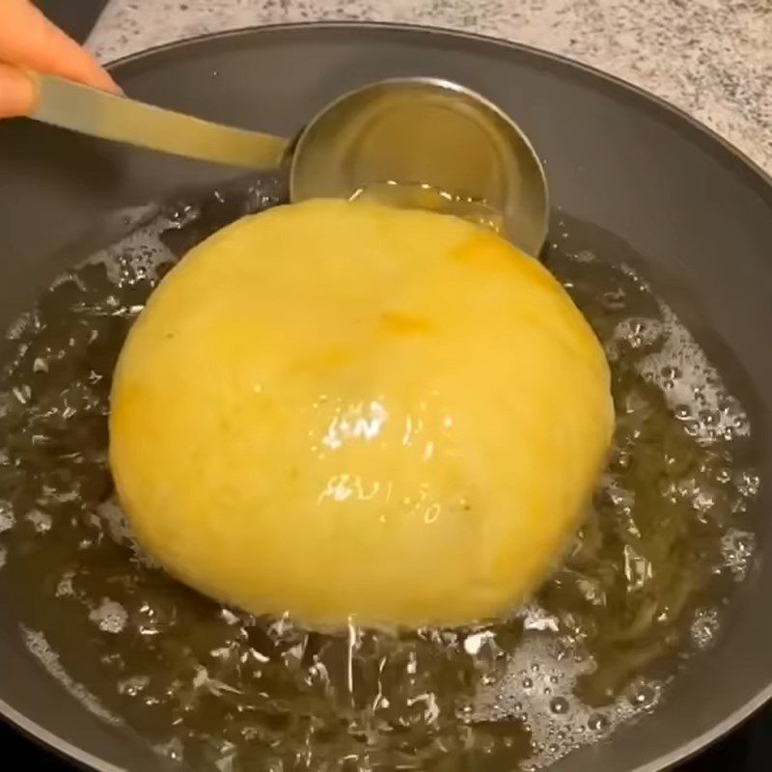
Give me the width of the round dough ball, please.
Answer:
Approx. 15.1 cm.
